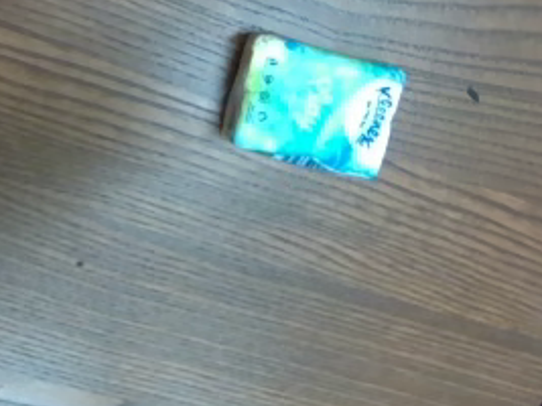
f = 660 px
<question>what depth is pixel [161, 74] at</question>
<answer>Roughly 0.306 m.</answer>
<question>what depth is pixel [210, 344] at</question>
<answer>Roughly 0.347 m.</answer>
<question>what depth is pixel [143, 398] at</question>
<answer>Roughly 0.345 m.</answer>
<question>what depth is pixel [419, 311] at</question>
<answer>Roughly 0.374 m.</answer>
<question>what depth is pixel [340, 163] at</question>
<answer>Roughly 0.311 m.</answer>
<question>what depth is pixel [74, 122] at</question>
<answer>Roughly 0.302 m.</answer>
